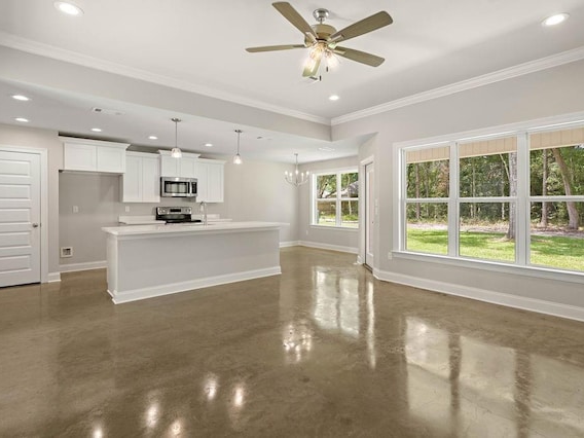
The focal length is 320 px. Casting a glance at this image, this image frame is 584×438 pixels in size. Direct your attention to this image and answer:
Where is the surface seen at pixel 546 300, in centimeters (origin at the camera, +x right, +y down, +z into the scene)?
(292, 94, 355)

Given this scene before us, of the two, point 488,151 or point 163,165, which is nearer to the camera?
point 488,151

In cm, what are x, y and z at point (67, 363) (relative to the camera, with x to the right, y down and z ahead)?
(-178, 115, 264)

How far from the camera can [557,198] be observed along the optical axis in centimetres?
354

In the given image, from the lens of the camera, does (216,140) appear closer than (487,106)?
No

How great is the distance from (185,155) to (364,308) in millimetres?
5315

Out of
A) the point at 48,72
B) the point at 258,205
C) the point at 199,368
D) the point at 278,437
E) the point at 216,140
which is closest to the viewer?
the point at 278,437

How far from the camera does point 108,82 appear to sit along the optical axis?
376 centimetres

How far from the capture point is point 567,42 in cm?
309

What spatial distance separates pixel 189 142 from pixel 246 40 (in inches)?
150

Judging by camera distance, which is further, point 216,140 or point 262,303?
point 216,140

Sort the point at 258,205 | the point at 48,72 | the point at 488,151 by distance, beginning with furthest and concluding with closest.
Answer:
1. the point at 258,205
2. the point at 488,151
3. the point at 48,72

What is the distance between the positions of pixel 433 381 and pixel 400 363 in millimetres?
305

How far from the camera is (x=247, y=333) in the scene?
317cm

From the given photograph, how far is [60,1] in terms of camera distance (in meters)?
2.61

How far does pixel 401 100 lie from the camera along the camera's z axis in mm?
4819

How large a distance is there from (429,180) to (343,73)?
2.11 m

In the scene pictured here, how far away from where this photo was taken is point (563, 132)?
3.52 m

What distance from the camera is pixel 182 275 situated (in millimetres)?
4782

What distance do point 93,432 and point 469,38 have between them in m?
4.25

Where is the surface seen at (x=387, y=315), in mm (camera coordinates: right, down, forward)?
(1087, 1096, 3608)

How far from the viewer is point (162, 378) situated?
2.37 m

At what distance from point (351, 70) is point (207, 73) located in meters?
1.74
